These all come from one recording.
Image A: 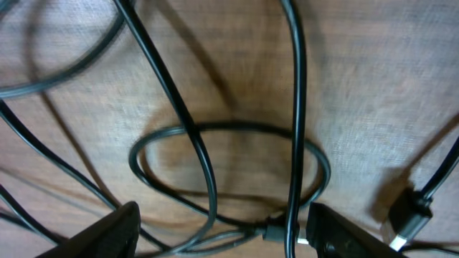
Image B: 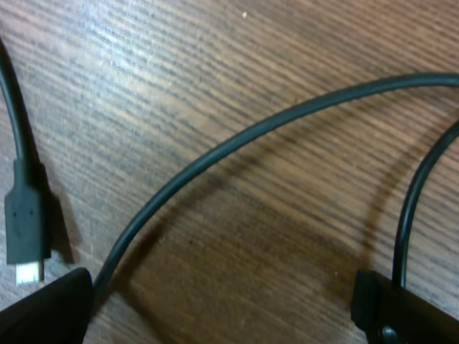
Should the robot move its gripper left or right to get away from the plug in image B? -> right
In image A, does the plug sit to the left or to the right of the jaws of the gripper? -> right
